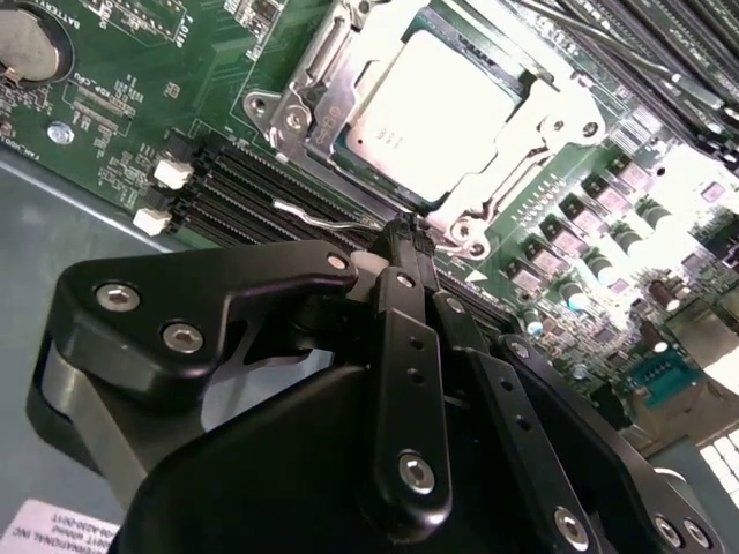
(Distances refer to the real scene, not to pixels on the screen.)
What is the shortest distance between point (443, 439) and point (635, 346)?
0.17m

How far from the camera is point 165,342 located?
69 millimetres

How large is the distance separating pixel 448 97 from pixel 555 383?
0.289ft

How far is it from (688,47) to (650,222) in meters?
0.06

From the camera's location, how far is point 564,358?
8.13 inches

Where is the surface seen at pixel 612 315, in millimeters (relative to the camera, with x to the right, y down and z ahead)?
(104, 17, 193)

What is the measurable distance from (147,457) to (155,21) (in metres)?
0.13

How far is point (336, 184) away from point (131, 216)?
0.261ft

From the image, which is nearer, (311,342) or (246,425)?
(246,425)

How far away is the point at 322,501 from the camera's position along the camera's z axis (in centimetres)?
6.2

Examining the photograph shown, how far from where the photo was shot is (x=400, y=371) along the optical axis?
0.08 meters

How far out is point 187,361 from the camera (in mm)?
68

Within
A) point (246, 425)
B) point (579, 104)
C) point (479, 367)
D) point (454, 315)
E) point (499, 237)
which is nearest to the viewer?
point (246, 425)

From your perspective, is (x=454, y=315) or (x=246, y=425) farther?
(x=454, y=315)

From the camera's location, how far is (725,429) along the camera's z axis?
0.18 metres

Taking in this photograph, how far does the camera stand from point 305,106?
0.14 meters

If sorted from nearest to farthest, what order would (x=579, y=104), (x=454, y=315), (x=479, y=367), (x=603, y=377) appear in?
(x=479, y=367) → (x=454, y=315) → (x=579, y=104) → (x=603, y=377)

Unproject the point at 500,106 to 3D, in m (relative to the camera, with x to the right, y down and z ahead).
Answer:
(0.041, -0.052, 0.140)

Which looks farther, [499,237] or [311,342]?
[499,237]

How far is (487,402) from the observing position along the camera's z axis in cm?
8.6

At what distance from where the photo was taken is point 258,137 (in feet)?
0.51

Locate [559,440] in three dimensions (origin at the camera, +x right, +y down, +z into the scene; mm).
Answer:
(41, 36, 97)

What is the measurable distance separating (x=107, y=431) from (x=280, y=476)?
0.087 ft
